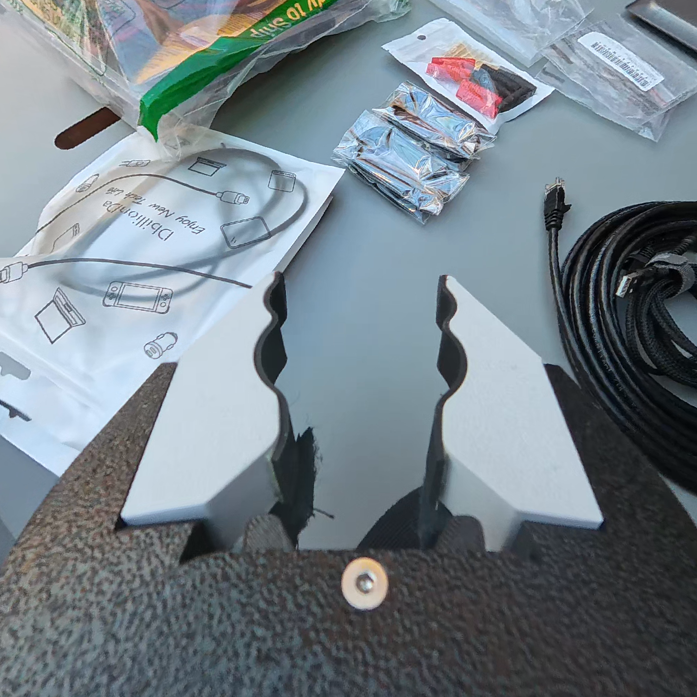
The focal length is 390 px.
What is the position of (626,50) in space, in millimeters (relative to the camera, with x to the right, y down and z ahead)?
(235, -252, 295)

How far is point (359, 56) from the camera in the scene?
1.013ft

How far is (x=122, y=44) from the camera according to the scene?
0.223m

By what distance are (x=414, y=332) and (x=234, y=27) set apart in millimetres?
239

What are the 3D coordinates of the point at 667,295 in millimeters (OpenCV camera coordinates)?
(192, -34, 223)

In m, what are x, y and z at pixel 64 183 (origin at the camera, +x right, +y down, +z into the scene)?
(-0.202, -0.120, 0.273)

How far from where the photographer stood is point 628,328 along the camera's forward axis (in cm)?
21.8

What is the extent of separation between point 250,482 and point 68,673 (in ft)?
0.097

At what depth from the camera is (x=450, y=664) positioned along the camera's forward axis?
0.151 ft

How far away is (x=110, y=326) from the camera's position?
0.200 m

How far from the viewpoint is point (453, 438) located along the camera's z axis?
75 millimetres

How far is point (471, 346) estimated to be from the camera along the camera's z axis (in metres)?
0.097

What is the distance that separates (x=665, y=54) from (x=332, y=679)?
47.3cm

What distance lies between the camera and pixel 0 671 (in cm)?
5.0

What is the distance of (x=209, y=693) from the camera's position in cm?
4.5
